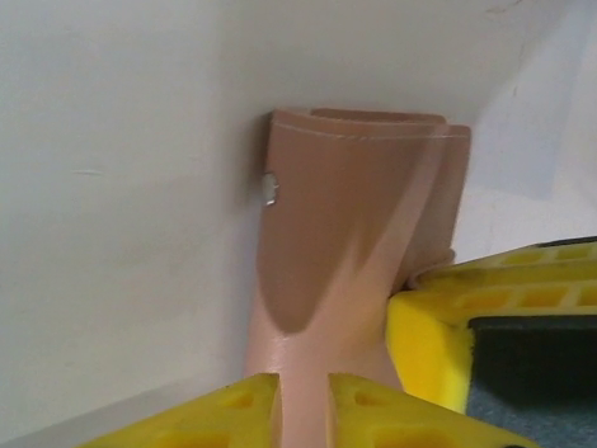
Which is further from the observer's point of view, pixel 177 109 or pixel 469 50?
pixel 469 50

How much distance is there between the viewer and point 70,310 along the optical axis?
0.278 feet

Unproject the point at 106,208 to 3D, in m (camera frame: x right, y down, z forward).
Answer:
(-0.033, -0.003, 0.084)

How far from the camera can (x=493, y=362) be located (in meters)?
0.090

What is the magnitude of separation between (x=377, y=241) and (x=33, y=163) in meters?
0.070

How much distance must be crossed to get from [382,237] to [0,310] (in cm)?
7.5

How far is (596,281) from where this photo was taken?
0.101 metres

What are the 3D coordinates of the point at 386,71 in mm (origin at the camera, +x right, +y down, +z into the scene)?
(23, -40, 131)

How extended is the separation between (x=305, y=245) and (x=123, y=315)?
37mm

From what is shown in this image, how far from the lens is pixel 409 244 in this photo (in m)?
0.124

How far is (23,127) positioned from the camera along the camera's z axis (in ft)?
0.235

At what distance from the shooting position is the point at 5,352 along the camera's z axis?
7.9 centimetres

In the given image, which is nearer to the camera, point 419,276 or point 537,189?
point 419,276

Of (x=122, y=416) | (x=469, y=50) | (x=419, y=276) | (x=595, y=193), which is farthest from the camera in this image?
(x=595, y=193)

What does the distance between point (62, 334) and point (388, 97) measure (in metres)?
0.097

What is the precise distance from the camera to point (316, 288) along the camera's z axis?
0.339ft

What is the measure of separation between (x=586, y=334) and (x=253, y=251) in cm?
6.6

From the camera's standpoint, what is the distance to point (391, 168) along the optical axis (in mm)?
106

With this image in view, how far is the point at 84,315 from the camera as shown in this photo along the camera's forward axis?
87 mm

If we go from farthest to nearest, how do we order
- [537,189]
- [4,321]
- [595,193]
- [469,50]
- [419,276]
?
[595,193], [537,189], [469,50], [419,276], [4,321]

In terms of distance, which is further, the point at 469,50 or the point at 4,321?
the point at 469,50

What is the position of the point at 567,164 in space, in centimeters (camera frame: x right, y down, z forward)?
(14.7, -3.3, 27.2)
